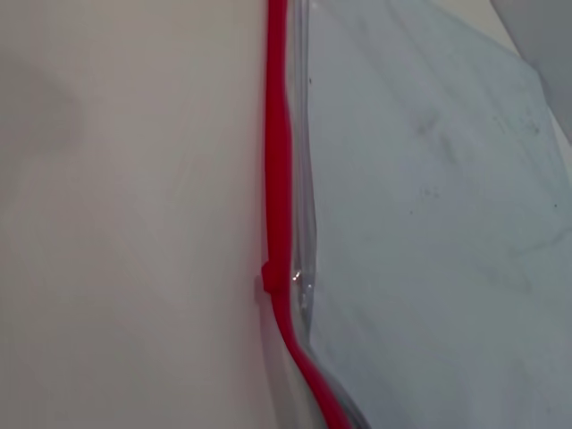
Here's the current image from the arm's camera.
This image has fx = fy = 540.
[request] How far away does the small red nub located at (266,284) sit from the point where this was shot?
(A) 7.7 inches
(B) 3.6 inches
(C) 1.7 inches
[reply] (A) 7.7 inches
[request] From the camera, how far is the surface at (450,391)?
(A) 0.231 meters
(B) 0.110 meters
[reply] (A) 0.231 meters
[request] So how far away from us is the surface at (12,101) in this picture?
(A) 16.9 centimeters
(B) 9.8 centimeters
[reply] (A) 16.9 centimeters
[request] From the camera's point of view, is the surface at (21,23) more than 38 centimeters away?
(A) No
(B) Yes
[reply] (A) No
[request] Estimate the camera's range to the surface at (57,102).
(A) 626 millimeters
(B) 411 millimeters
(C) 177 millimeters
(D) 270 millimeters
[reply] (C) 177 millimeters
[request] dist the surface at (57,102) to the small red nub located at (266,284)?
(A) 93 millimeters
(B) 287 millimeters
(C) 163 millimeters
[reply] (A) 93 millimeters
